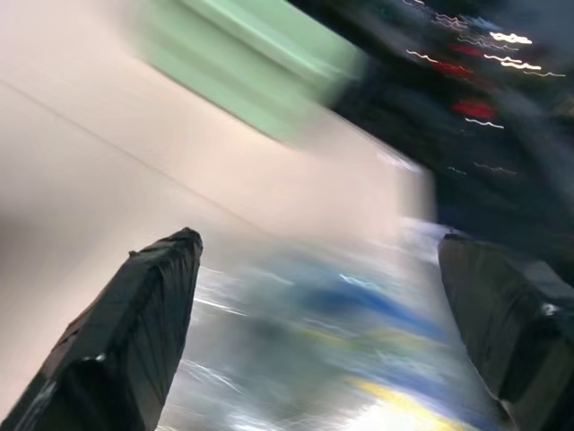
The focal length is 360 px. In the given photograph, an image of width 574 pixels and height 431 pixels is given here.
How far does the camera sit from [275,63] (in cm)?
40.6

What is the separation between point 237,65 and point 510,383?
0.418 meters

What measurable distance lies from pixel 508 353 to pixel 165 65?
473 millimetres

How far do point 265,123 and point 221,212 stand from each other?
14.4cm

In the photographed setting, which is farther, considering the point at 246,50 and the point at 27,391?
the point at 246,50

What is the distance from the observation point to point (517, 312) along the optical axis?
0.220 feet

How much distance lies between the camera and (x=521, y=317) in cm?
6.6

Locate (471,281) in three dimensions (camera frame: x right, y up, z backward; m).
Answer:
(0.045, -0.016, -0.084)

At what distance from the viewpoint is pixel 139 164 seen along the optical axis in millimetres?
379

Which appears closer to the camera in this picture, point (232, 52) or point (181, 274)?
point (181, 274)

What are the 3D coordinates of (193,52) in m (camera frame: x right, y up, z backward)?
(-0.107, 0.195, -0.422)

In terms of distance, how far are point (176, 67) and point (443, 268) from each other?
434 mm

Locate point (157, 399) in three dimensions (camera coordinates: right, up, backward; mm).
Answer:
(-25, -37, -70)

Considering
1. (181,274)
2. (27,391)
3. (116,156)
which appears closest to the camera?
(27,391)

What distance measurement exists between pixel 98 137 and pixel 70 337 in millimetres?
370

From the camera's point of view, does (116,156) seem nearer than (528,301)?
No

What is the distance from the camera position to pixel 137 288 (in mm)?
65

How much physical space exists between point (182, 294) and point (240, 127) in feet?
1.477

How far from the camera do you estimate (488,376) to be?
76 mm

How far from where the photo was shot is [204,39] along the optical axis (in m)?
0.406

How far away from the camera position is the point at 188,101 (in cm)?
49.5

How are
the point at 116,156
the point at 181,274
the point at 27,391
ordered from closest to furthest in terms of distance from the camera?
the point at 27,391 → the point at 181,274 → the point at 116,156

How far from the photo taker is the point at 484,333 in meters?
0.078
